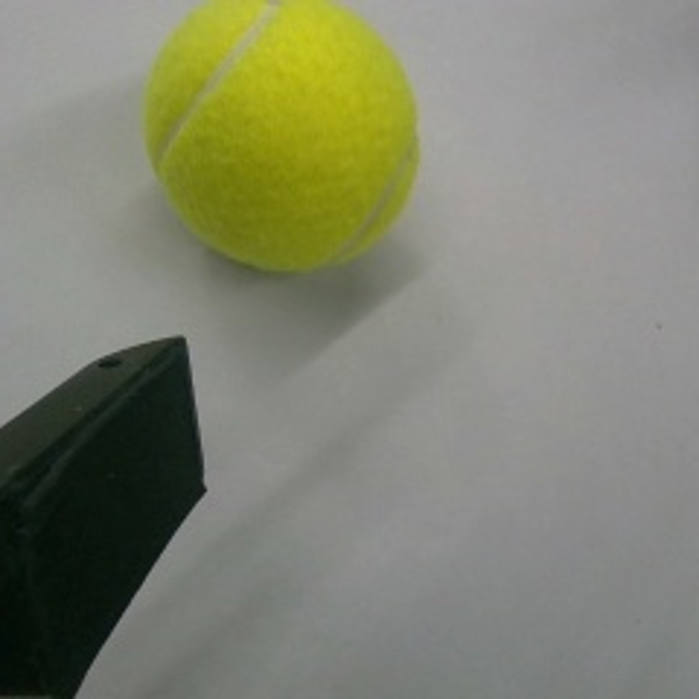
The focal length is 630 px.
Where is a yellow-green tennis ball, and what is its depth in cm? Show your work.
Location: (281, 109)
Edges: (147, 135), (415, 135)
Apparent size = 415 - 147 = 268 px
True size ~ 6.0 cm
Depth = focal length * true size / apparent size = 630 * 6.0 / 268 = 14.1 cm
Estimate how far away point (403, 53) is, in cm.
23.3
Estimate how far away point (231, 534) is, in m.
0.153
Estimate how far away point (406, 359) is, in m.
0.185
